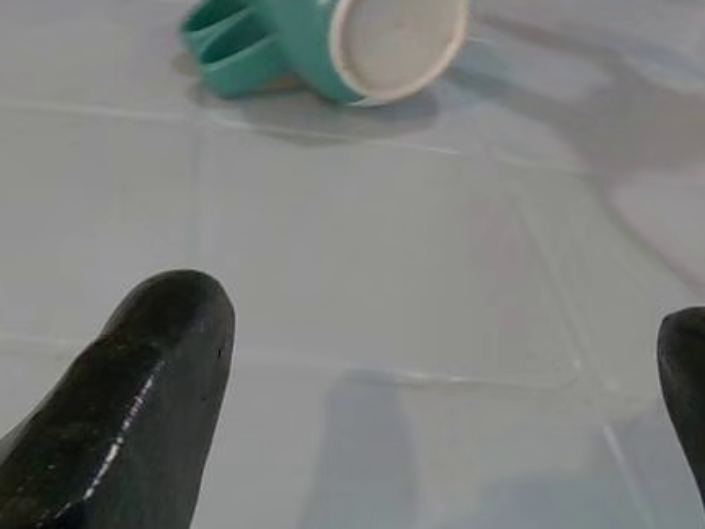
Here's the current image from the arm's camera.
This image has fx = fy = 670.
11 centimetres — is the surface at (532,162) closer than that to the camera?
no

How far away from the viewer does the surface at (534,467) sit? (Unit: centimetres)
15.7 centimetres

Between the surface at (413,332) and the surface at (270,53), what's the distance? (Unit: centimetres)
13.1 centimetres

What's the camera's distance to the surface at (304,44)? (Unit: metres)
0.239 metres

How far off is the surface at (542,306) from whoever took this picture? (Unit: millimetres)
198 millimetres

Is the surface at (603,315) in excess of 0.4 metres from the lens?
no

